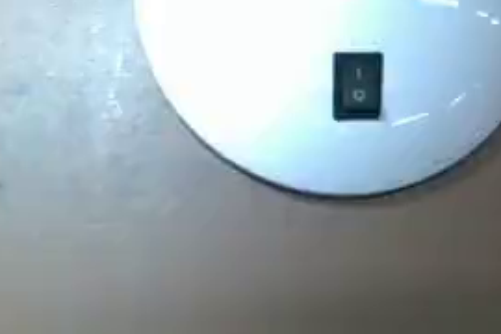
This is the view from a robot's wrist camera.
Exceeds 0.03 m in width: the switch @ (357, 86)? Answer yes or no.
No
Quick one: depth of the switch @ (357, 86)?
Somewhere near 22.0 cm.
